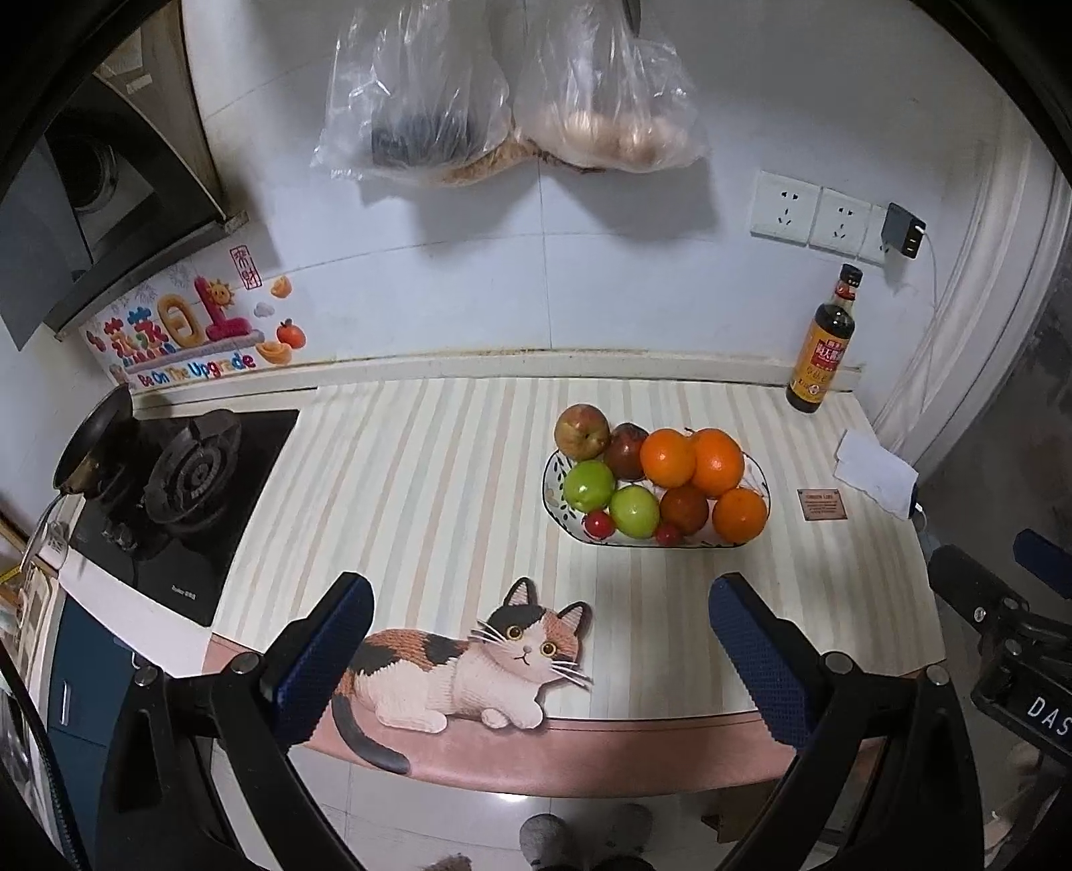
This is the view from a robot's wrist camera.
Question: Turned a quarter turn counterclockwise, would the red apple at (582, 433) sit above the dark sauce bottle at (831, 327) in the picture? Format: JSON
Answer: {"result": "no"}

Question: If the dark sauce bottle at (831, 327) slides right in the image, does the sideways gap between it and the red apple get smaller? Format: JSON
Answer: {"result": "no"}

